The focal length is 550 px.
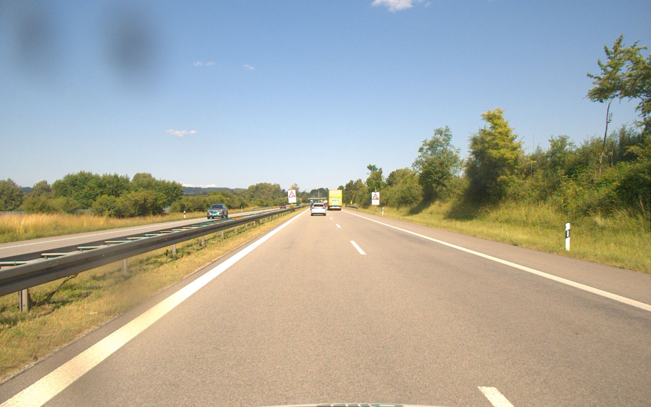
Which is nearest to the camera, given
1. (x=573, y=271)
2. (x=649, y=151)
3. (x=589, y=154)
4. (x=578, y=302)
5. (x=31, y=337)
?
(x=31, y=337)

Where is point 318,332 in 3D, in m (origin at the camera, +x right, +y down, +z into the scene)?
(-0.15, 1.50, 6.51)

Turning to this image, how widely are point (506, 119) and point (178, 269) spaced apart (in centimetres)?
2792

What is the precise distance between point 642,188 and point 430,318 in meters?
16.7

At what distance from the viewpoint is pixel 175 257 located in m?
14.4

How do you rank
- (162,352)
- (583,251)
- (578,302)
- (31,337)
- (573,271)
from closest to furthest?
(162,352) → (31,337) → (578,302) → (573,271) → (583,251)

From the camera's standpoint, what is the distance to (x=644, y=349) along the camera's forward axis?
583 cm

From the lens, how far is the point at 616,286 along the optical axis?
10.2m

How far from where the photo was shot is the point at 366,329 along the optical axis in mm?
6701

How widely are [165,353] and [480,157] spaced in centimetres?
3714

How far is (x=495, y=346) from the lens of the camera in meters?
5.93

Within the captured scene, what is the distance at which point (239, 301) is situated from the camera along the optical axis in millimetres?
8542

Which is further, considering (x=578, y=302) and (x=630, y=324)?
(x=578, y=302)

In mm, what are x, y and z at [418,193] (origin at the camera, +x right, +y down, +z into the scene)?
(11055, -798, 68748)

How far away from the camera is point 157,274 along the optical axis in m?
11.3

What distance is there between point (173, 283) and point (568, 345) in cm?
698

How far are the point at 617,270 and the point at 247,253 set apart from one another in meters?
9.77

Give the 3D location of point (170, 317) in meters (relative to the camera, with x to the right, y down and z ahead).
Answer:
(-2.14, 1.49, 7.32)

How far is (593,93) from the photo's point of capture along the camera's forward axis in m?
25.5

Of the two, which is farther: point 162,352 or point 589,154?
point 589,154

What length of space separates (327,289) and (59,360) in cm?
510

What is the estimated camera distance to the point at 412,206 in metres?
67.1

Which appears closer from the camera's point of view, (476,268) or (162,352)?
(162,352)
